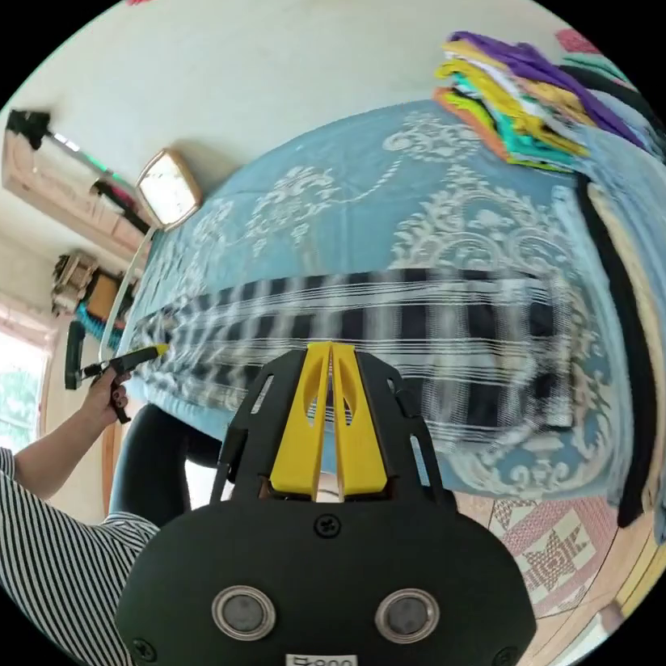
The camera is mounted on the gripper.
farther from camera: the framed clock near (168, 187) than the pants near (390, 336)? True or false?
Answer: true
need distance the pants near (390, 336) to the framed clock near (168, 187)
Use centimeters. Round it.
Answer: 153
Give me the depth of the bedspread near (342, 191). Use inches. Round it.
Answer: 21
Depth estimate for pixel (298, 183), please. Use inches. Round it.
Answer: 25
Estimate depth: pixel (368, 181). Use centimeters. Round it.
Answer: 50
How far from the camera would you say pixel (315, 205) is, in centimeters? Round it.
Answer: 55
